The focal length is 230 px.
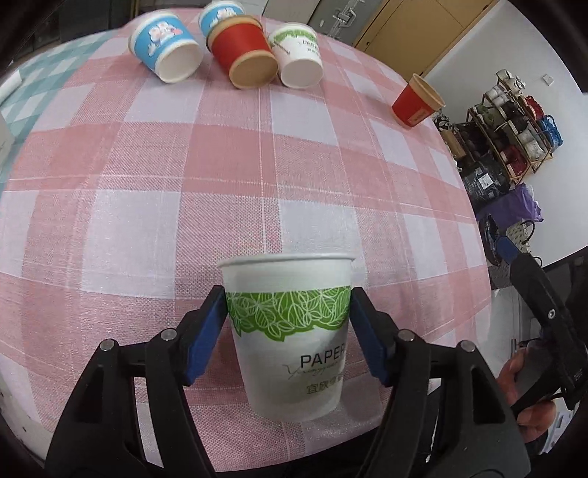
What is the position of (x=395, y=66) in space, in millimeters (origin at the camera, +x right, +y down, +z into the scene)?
(1138, -1770, 1723)

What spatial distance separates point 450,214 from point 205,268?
0.355 m

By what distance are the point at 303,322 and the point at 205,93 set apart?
9.40 inches

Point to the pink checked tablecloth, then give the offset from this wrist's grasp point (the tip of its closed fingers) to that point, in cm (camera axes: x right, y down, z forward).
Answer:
(165, 177), offset (-9.7, -7.8, 2.6)

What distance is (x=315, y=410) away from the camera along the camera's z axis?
0.087 meters

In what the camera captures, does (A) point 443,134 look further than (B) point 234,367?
Yes

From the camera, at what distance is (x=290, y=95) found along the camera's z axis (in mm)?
245

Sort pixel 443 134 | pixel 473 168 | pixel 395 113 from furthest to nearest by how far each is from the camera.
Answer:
pixel 443 134, pixel 473 168, pixel 395 113

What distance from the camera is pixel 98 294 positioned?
11.0cm

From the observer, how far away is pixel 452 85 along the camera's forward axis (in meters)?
1.537

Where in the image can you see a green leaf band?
(290, 331)

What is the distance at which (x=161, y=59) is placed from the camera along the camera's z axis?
0.149 meters

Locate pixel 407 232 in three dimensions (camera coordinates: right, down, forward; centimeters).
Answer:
(13.6, 0.0, 23.5)

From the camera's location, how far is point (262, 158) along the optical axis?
196mm

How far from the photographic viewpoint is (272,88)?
240 mm

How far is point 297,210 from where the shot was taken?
19.0 cm

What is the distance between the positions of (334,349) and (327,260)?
0.043m

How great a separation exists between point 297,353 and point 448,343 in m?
0.250

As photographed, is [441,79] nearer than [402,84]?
No
